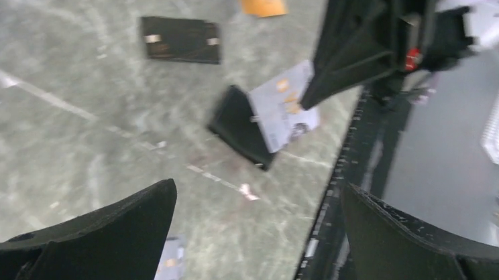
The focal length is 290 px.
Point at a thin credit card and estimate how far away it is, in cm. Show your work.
Position in the image: (180, 39)
Opposite edges: (143, 37), (219, 42)
Size in the image = √((219 - 143)² + (42 - 37)²) = 76 px
Real size ≈ 9.8 cm
Depth = focal length × real size / size in the image = 290 × 9.8 / 76 = 37.4 cm
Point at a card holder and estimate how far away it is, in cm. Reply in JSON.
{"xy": [231, 124], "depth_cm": 39.0}
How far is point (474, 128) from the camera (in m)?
0.699
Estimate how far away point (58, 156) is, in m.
0.310
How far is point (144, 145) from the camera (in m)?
0.352
